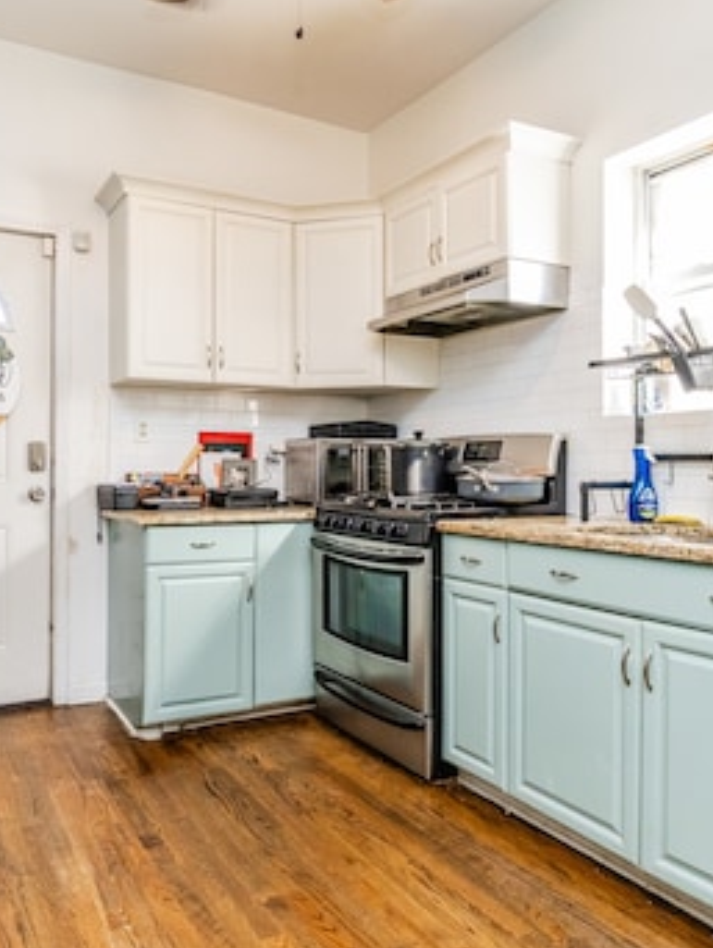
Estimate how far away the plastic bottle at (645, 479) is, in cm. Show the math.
Endpoints: (643, 445), (643, 523)
Actual size ≈ 26.1 cm
Size in pixels = 523 − 445 = 78 px
Focal length ≈ 780 px
Depth = focal length × actual size ÷ size in pixels = 780 × 26.1 ÷ 78 = 261.0 cm
